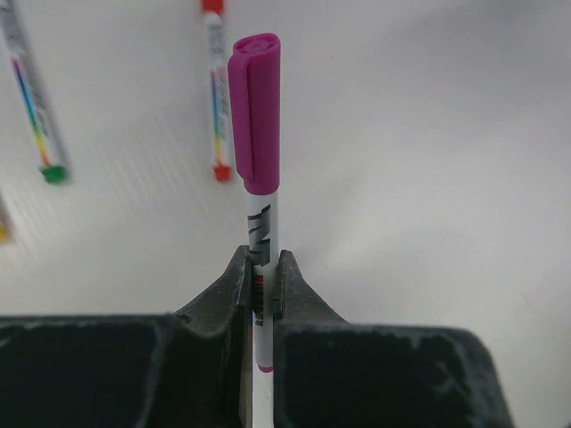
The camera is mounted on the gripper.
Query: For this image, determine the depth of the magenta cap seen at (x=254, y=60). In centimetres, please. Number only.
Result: 7.9
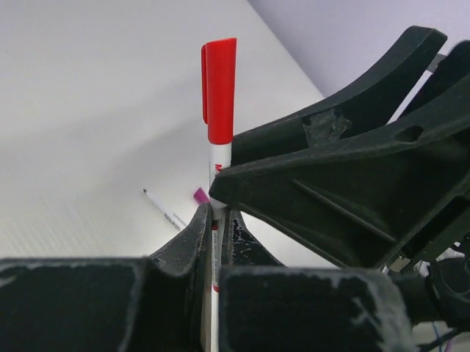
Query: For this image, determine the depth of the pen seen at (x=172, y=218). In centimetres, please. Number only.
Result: 32.8
